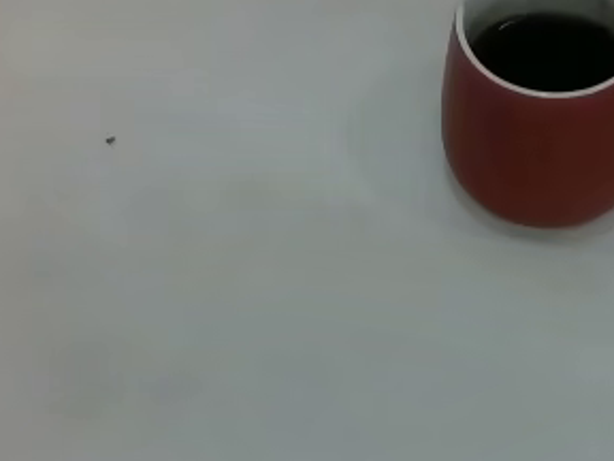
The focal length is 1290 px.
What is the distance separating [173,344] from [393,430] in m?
0.102

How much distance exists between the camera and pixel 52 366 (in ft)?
1.818

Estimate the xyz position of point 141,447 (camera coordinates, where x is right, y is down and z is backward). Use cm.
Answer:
(-6.7, 8.8, -52.8)

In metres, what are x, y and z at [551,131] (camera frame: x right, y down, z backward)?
(0.096, -0.039, -0.511)

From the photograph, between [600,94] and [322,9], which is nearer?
[600,94]

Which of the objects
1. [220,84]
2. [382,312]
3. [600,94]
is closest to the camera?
[600,94]

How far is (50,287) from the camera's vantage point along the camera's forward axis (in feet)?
1.893

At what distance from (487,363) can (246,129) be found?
16.7 centimetres

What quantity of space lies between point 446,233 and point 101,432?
0.564 feet

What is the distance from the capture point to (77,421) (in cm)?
53.8

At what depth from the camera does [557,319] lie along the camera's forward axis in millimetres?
546

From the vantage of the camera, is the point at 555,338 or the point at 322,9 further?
the point at 322,9

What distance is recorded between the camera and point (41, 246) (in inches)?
23.23

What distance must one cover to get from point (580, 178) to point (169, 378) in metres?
0.191

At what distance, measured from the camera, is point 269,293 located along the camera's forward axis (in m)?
0.566

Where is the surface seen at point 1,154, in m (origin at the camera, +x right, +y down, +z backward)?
(-0.140, -0.034, -0.622)

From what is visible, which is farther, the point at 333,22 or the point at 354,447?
the point at 333,22

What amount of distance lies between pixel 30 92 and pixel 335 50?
14.6 centimetres

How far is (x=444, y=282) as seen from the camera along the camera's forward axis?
0.561 m

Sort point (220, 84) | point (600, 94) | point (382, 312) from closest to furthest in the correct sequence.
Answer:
point (600, 94)
point (382, 312)
point (220, 84)

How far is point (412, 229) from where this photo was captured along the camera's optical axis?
57.9 centimetres

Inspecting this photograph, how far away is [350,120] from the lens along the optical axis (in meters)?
0.617

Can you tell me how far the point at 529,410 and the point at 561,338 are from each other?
0.038 m
